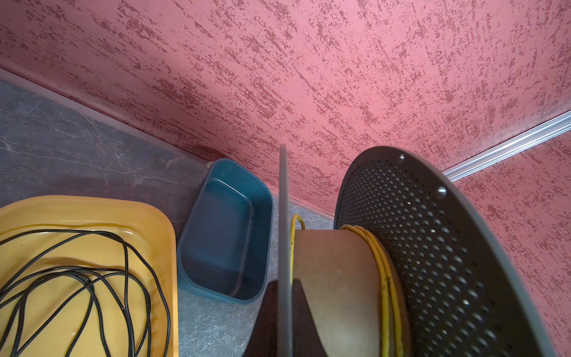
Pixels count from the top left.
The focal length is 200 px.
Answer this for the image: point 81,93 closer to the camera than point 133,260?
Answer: no
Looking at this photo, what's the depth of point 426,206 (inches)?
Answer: 3.4in.
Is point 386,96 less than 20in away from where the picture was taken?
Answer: yes
